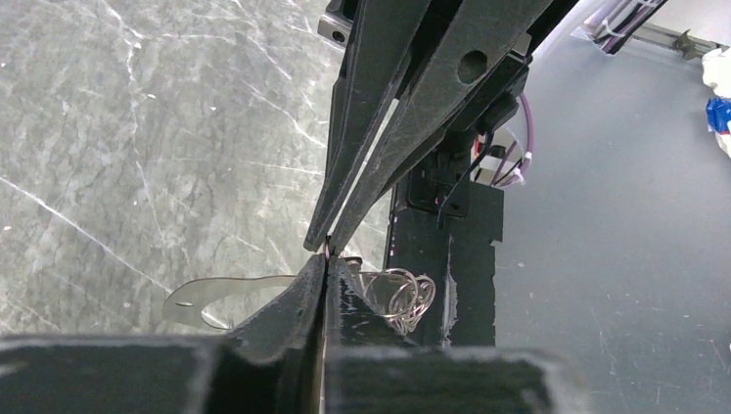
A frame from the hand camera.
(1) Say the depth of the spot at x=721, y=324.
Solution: 491 millimeters.
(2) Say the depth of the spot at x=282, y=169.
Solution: 450 millimeters.
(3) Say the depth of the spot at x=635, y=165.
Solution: 568 millimeters.
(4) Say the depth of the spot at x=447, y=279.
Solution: 435 millimeters.
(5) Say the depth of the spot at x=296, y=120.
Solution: 481 millimeters.
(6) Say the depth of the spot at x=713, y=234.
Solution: 546 millimeters.
